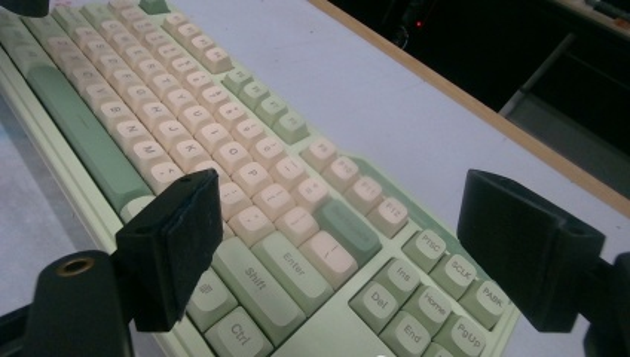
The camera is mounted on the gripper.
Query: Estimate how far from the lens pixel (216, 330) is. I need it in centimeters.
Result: It's 12.4 cm away.
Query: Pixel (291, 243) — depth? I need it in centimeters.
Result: Somewhere near 16.2 cm.
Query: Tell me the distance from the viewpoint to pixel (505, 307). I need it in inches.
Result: Somewhere near 6.2 in.
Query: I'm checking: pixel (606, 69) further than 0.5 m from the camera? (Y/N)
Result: Y
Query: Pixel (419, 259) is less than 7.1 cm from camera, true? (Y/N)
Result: N
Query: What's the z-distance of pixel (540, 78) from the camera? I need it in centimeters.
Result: Maybe 135.0 cm.
